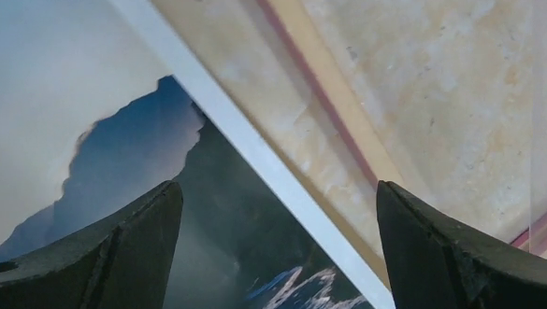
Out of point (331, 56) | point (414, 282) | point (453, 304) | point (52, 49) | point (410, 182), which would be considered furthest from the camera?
point (410, 182)

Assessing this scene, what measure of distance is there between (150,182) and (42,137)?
6.1 cm

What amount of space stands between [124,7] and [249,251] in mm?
165

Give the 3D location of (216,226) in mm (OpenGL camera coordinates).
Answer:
(-36, -45, -257)

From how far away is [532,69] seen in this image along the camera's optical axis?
29.4 centimetres

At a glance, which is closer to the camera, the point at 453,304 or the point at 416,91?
the point at 453,304

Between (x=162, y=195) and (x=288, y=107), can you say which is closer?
(x=162, y=195)

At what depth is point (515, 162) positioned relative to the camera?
31.5 centimetres

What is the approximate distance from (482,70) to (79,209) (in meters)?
0.28

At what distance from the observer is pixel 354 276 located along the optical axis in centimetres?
29.8

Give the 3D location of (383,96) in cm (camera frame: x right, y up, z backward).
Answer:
(7.3, 3.9, -26.7)

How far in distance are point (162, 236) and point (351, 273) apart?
0.20 m

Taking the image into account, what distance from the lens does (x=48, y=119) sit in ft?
0.70

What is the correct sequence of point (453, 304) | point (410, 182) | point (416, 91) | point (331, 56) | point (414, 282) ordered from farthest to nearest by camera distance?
point (410, 182) → point (416, 91) → point (331, 56) → point (414, 282) → point (453, 304)

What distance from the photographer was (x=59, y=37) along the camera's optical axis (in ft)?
0.67

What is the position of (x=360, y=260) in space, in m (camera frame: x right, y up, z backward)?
(0.063, -0.077, -0.294)

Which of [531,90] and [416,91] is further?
[531,90]

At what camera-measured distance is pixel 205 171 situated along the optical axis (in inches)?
9.64

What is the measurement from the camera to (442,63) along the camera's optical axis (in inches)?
10.71

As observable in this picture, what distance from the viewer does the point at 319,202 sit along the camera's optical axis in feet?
0.91

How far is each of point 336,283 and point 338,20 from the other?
0.600ft

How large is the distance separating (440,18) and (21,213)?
11.09 inches

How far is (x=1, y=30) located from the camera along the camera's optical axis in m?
0.20
